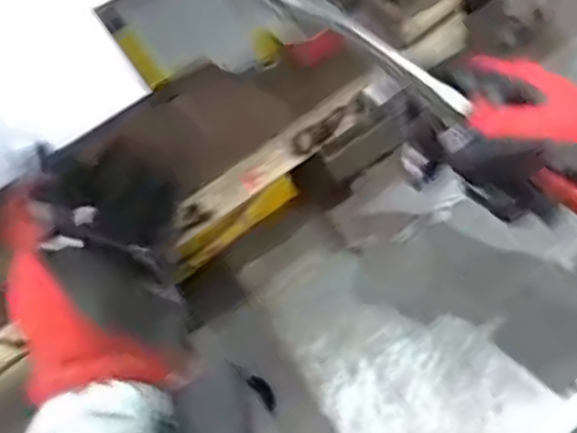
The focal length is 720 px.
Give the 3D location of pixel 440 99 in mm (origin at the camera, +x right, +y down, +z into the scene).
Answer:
(76, -59, 354)

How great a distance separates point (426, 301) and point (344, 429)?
0.378 feet

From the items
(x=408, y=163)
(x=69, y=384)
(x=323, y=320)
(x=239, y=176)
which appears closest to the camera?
(x=69, y=384)

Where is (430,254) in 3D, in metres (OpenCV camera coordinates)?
(0.115, 0.032, 0.581)

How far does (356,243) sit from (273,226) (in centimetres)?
7.0

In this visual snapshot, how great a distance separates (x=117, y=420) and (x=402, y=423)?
0.940ft

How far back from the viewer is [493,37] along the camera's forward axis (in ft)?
2.088

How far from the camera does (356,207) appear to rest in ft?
1.970

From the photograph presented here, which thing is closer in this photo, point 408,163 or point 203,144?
point 408,163

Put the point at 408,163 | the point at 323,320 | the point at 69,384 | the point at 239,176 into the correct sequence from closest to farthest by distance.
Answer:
the point at 69,384, the point at 408,163, the point at 239,176, the point at 323,320

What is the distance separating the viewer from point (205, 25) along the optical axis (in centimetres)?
36.8

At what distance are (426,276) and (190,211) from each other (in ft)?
0.642

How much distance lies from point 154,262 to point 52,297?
0.073 m

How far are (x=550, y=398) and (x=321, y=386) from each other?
6.96 inches

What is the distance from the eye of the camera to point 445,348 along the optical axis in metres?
0.568

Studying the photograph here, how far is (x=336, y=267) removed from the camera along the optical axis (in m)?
0.598

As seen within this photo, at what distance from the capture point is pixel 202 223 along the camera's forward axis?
0.547 m

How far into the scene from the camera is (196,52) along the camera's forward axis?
0.369 meters

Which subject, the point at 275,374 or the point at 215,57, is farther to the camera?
the point at 275,374

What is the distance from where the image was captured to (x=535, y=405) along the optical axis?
0.538 metres

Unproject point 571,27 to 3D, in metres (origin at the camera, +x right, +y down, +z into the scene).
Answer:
(0.270, -0.182, 0.646)

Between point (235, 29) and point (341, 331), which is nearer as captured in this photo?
point (235, 29)

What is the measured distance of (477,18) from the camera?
641mm
